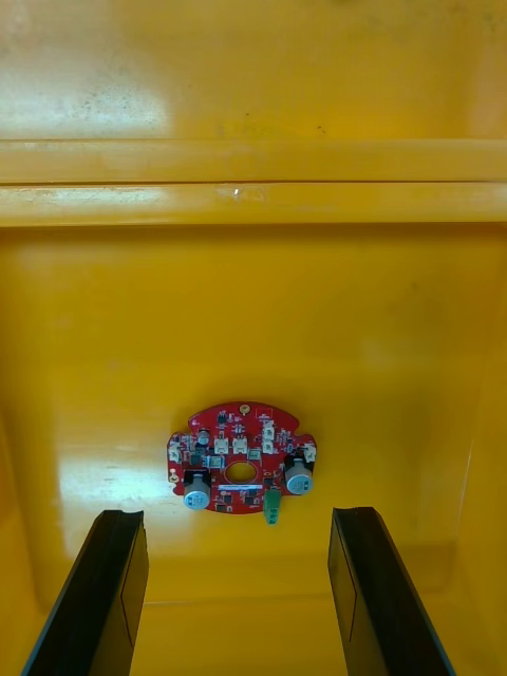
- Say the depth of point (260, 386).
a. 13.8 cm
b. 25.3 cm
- b
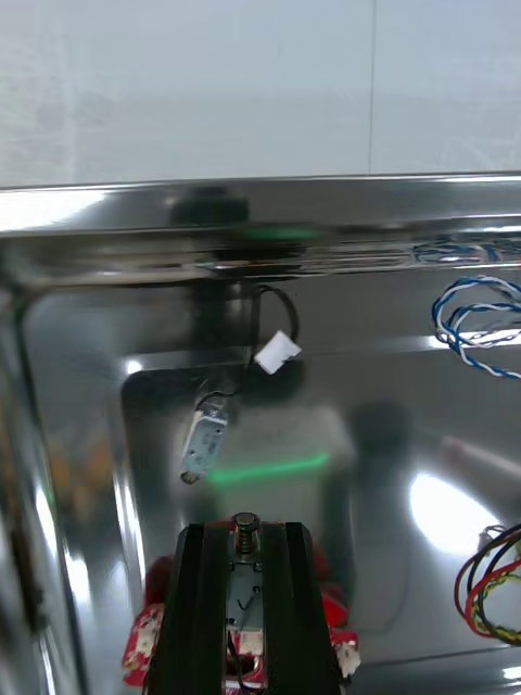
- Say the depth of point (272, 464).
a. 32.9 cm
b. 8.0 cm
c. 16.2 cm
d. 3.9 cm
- c
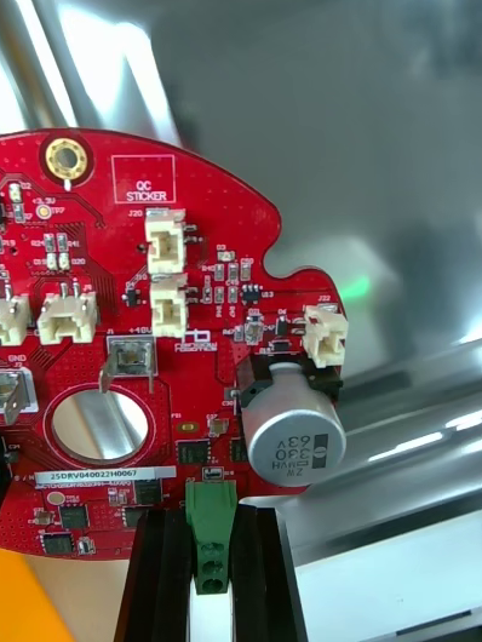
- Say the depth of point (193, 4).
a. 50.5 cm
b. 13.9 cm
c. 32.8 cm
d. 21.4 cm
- b
